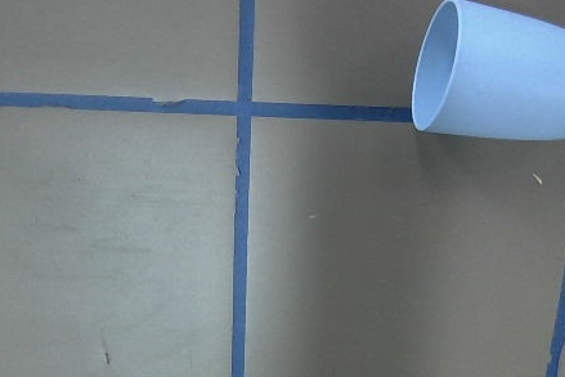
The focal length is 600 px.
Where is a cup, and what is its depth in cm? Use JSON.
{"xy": [501, 75], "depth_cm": 33.0}
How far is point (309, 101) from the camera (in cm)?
41.1
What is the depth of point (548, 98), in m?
0.339
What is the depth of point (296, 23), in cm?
39.8
